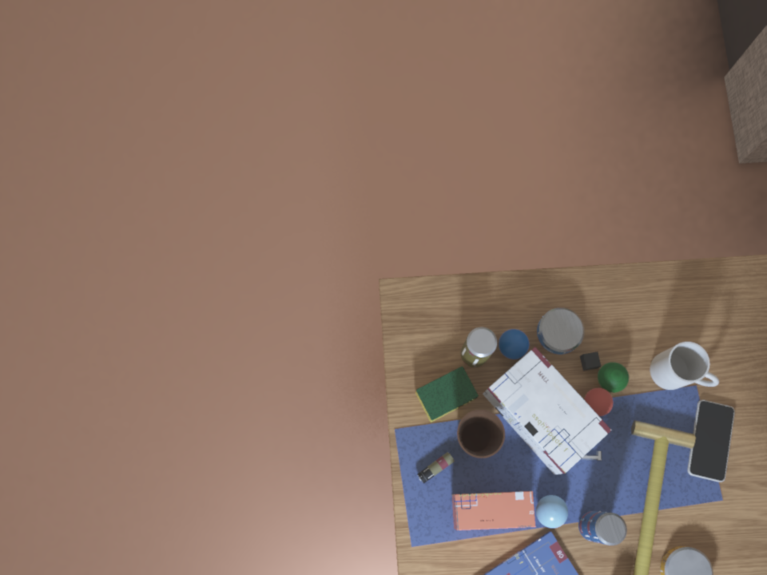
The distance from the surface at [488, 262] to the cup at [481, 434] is 1.03 m.
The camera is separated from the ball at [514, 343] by 1.58 m.
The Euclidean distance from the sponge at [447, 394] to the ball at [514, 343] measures 0.15 m.
